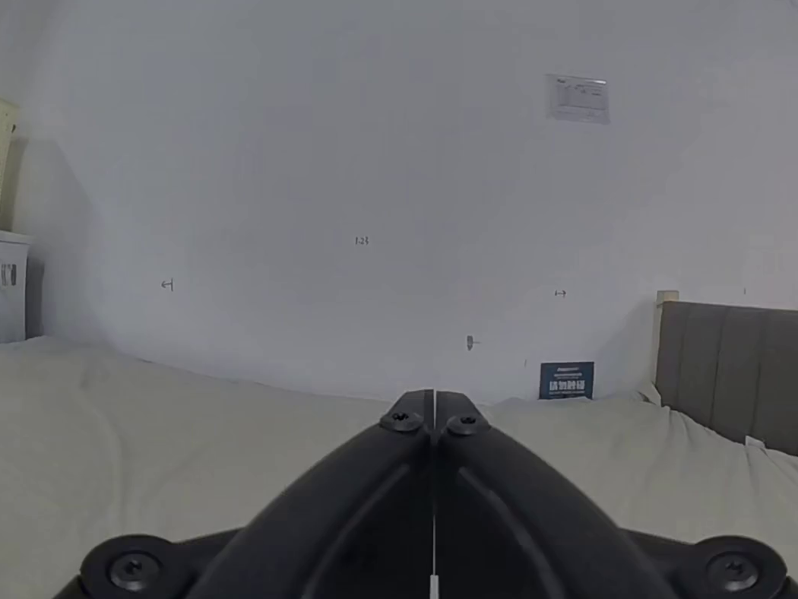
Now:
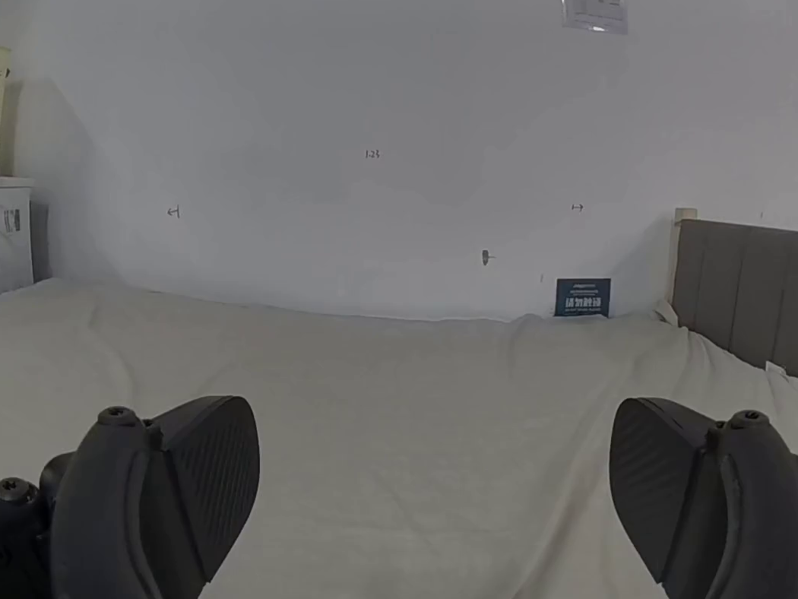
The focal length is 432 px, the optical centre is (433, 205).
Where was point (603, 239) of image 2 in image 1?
[586, 322]
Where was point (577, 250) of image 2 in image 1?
[561, 335]
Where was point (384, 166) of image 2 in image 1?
[372, 253]
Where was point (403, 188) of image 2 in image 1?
[391, 274]
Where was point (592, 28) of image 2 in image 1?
[574, 118]
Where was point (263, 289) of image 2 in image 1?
[251, 365]
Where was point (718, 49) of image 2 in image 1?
[697, 132]
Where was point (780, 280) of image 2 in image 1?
[757, 356]
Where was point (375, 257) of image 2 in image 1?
[362, 340]
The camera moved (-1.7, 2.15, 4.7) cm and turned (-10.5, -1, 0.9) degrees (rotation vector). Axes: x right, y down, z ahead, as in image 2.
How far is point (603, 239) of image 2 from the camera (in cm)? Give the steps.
Same point in image 1: (586, 322)
Lens distortion: too large to triangulate
Depth ≈ 124.3 cm
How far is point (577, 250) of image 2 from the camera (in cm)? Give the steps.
Same point in image 1: (561, 335)
Lens distortion: too large to triangulate
Depth ≈ 124.3 cm
